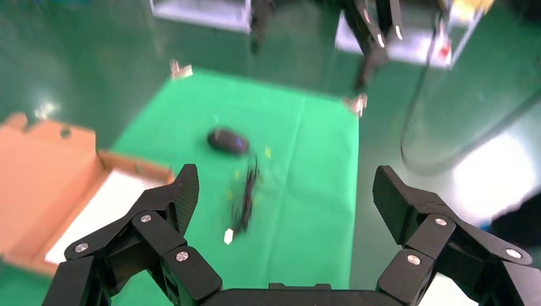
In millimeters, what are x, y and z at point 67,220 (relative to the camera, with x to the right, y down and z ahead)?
(-386, 121, 521)

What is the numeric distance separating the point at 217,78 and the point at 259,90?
133 millimetres

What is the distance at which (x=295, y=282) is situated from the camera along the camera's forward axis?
0.476 m

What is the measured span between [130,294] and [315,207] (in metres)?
0.363

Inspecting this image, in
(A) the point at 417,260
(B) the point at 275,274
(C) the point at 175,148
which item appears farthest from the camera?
(C) the point at 175,148

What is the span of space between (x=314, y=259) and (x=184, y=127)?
1.429 feet

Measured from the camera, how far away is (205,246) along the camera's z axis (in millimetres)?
506

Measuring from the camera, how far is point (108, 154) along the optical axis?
57.4cm

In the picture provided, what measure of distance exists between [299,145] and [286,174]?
9.5cm

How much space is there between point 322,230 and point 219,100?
1.453 ft

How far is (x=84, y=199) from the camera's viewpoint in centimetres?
54.9

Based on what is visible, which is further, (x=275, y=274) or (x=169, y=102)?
(x=169, y=102)

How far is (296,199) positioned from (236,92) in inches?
14.62

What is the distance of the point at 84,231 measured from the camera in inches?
20.06

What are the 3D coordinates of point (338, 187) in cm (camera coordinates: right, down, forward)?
(14.7, 6.7, 60.5)

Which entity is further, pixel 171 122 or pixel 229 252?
pixel 171 122

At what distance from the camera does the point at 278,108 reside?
0.755m

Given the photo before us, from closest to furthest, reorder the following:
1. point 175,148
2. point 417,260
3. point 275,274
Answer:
point 417,260
point 275,274
point 175,148

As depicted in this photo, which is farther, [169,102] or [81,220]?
[169,102]

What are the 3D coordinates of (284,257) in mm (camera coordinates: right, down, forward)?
(25, 184, 501)

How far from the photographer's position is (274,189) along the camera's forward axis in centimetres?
59.2

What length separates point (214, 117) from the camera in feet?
2.350

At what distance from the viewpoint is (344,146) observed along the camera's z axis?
2.240 ft
